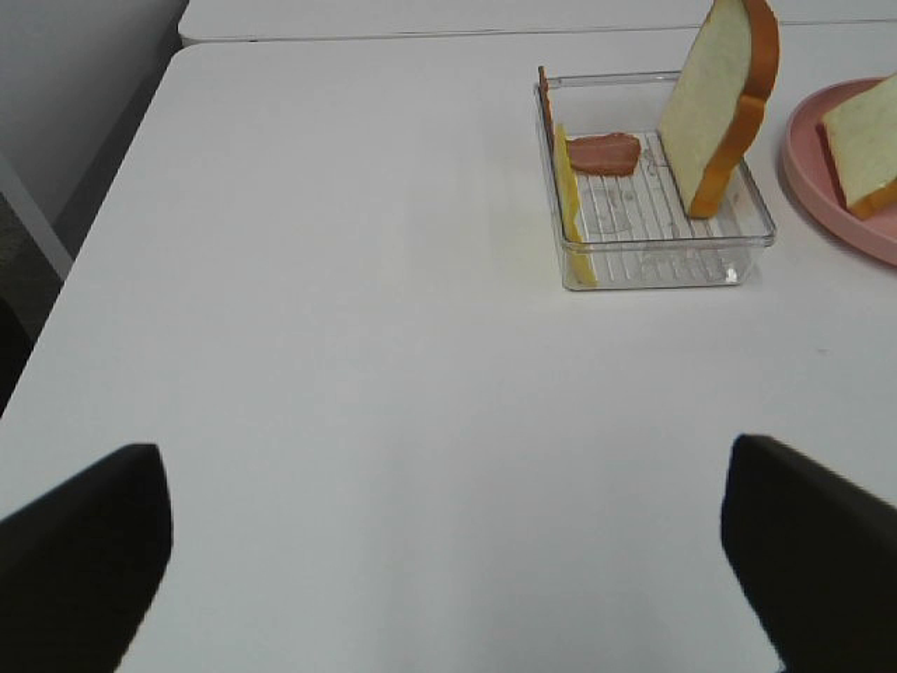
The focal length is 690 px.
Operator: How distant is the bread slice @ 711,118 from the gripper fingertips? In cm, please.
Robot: About 43.1 cm.
